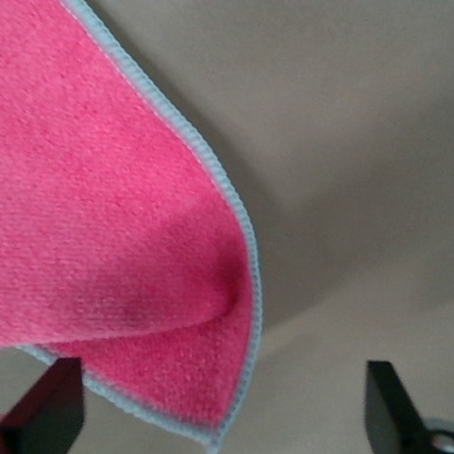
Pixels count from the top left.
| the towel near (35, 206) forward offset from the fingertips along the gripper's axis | 0.6 centimeters |
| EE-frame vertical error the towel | Up: 5.4 centimeters |
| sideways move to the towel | Left: 6.3 centimeters |
